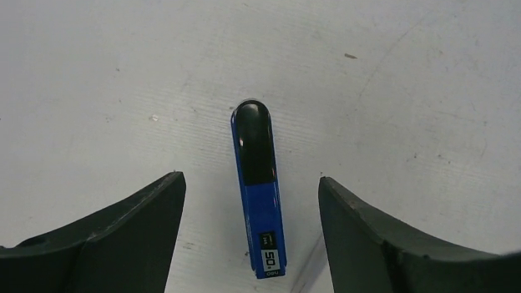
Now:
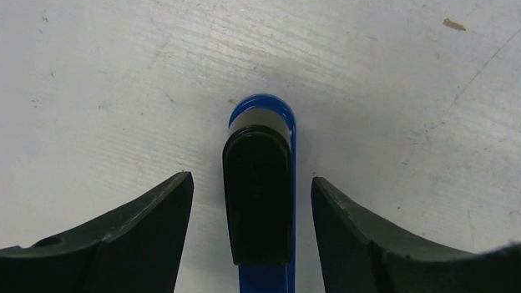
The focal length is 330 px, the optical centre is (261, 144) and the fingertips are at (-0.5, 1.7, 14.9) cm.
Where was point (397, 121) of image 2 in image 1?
[329, 110]
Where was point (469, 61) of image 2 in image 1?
[363, 74]
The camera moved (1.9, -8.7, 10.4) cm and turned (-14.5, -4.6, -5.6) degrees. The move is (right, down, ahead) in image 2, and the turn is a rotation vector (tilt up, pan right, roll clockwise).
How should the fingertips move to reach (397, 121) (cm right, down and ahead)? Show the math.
Same point in image 1: (329, 110)
Lens distortion: small
Corrected for the turn = (329, 110) rotated by (14.5, 4.6, 5.6) degrees = (370, 29)
Parallax in y = 29 - 121 = -92 px
Pixels from centre = 29 - 144 = -115 px
Depth = (focal length × move down - pixels from centre × move ahead) / parallax = (330 × (-8.7) - (-115) × 10.4) / (-92) = (-2871 - (-1196)) / (-92) = -1675 / (-92) = 18.2 cm
Right of the camera = (x - centre x) × depth / focal length = (397 - 261) × 18.2 / 330 = 7.5 cm
Down from the camera = (y - centre y) × depth / focal length = (121 - 144) × 18.2 / 330 = -1.3 cm
From the fingertips = (right, down, depth) - fingertips = (7.5, -1.3, 18.2) - (-0.5, 1.7, 14.9) = (8.0, -3.0, 3.3) cm
Is that point where the fingertips would close? no
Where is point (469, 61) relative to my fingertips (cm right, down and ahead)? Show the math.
Same point in image 1: (363, 74)
Lens distortion: small
Corrected for the turn = (363, 74) rotated by (14.5, 4.6, 5.6) degrees = (415, -11)
Parallax in y = -11 - 61 = -72 px
Pixels from centre = -11 - 144 = -155 px
Depth = (focal length × move down - pixels from centre × move ahead) / parallax = (330 × (-8.7) - (-155) × 10.4) / (-72) = (-2871 - (-1612)) / (-72) = -1259 / (-72) = 17.5 cm
Right of the camera ≈ 11.2 cm
Down from the camera ≈ -4.5 cm
From the fingertips = (right, down, depth) - fingertips = (11.2, -4.5, 17.5) - (-0.5, 1.7, 14.9) = (11.7, -6.2, 2.6) cm
Is that point where the fingertips would close? no
